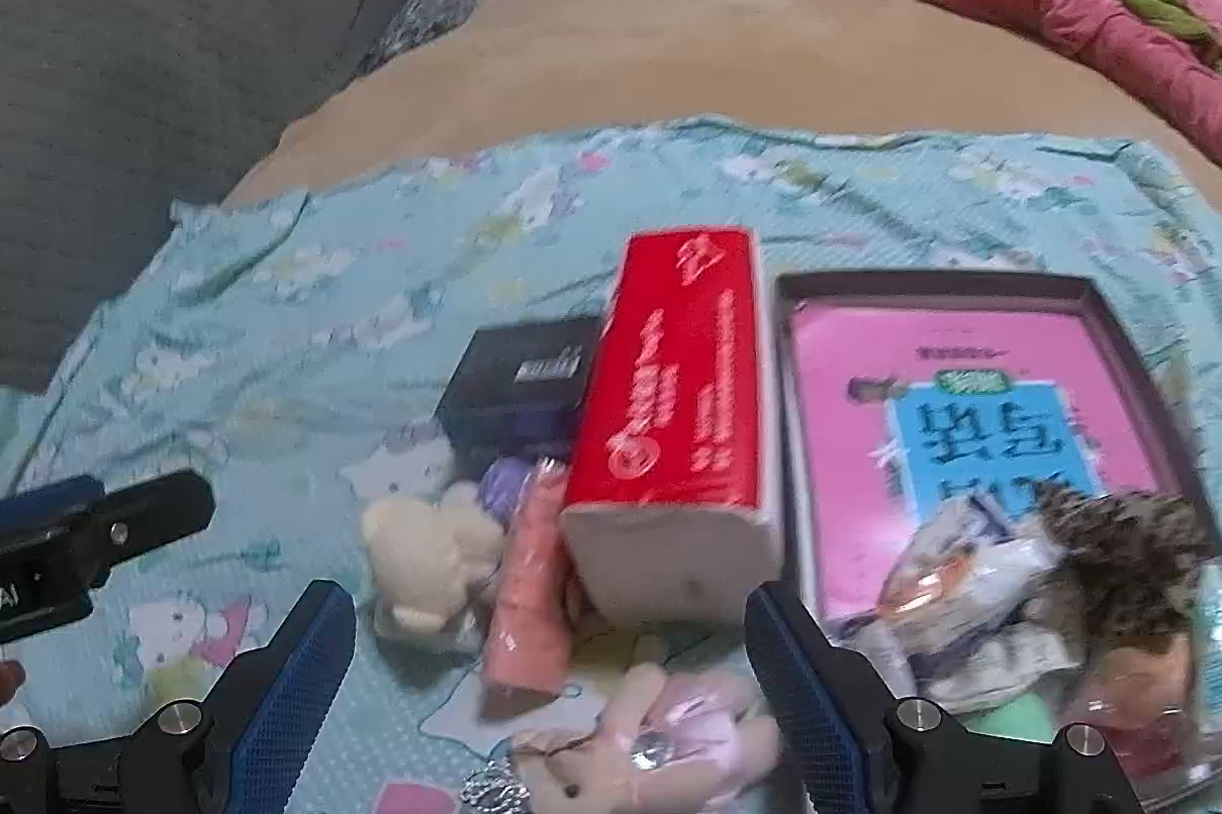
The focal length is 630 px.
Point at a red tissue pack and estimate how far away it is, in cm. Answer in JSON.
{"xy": [673, 427], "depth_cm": 22.2}
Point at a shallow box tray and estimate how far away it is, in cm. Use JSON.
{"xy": [810, 296], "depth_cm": 34.0}
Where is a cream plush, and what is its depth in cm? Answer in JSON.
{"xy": [425, 550], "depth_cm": 25.2}
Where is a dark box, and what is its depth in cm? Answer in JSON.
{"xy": [523, 378], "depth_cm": 29.7}
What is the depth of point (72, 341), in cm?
58.1
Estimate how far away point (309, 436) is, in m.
0.400
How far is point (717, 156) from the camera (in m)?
0.523
